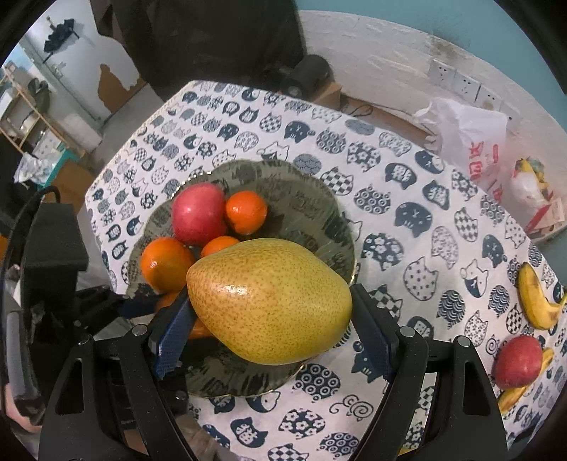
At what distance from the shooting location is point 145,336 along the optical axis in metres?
0.067

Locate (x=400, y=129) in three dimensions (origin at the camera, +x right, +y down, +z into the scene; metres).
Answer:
(0.483, -0.380, 0.668)

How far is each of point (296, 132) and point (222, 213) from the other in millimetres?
161

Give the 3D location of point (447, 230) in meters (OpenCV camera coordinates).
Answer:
(0.178, 0.001, 0.173)

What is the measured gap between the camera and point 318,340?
3.42 inches

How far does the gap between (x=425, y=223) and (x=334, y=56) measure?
793mm

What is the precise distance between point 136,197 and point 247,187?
23.1 cm

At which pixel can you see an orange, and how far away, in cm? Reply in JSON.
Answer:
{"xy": [167, 264], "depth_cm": 19.7}

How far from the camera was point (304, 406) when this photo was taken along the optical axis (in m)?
0.146

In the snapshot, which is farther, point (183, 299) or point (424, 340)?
point (183, 299)

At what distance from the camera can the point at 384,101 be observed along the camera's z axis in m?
0.647

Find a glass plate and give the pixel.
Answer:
(312, 213)

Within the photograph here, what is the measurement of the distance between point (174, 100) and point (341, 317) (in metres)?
0.549

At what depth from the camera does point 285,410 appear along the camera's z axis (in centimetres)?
14.6

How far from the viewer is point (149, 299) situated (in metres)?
0.174

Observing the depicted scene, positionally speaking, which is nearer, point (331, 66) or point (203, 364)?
point (203, 364)

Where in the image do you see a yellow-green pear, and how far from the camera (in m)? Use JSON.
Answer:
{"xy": [269, 301], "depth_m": 0.083}

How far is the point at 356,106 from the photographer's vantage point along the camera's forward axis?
757 millimetres

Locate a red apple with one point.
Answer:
(519, 362)

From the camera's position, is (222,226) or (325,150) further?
(325,150)

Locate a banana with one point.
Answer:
(535, 298)

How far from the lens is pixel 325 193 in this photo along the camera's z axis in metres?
0.190
